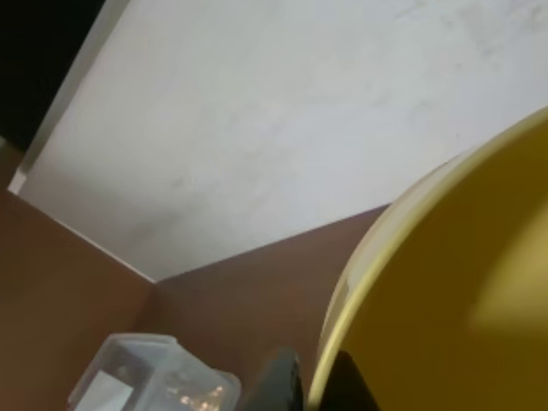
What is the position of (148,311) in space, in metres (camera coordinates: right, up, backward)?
(-0.264, -0.222, -1.244)

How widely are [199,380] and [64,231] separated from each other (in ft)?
2.305

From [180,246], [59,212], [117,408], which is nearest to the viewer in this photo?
[117,408]

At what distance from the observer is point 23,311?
118.6cm

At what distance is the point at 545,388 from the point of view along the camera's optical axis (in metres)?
0.130

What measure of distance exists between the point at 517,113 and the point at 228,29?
280 millimetres

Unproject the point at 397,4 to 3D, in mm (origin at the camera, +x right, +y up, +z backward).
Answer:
(99, 162, -446)

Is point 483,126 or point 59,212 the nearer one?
point 483,126

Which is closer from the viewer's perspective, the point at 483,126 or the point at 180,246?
the point at 483,126

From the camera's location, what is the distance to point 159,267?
4.070 ft

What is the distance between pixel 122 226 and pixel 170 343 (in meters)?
0.502

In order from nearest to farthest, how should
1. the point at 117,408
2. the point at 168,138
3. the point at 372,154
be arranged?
the point at 372,154 < the point at 168,138 < the point at 117,408

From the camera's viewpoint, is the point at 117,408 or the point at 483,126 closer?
the point at 483,126

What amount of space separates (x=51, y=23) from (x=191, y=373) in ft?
3.232

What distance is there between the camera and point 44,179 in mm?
1096

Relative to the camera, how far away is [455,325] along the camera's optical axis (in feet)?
0.415

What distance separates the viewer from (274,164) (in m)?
0.717

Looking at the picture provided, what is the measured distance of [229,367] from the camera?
2.500ft

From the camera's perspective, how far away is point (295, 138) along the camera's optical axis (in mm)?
653

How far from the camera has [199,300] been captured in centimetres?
101.4

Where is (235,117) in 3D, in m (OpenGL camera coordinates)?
(-0.045, 0.104, -0.668)

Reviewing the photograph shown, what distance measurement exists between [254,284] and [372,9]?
1.624ft

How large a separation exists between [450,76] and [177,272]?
845 mm
